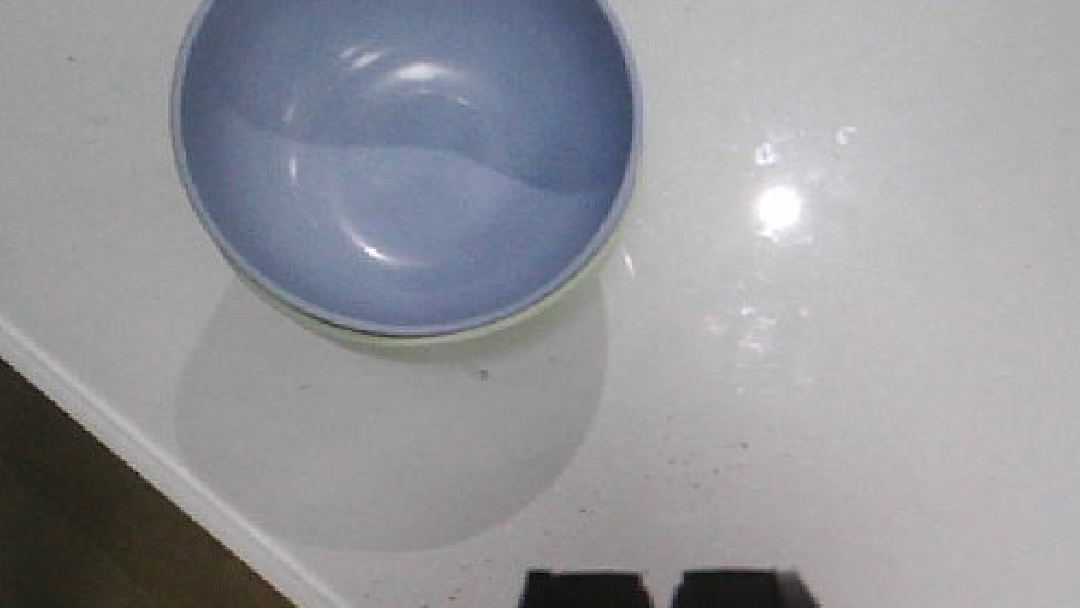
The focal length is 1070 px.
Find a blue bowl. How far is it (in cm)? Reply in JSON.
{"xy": [407, 110], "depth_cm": 37.3}
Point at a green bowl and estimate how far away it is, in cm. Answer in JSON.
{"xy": [521, 318], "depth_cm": 31.3}
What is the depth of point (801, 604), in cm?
10.2
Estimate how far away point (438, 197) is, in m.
0.368
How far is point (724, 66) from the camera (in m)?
0.418
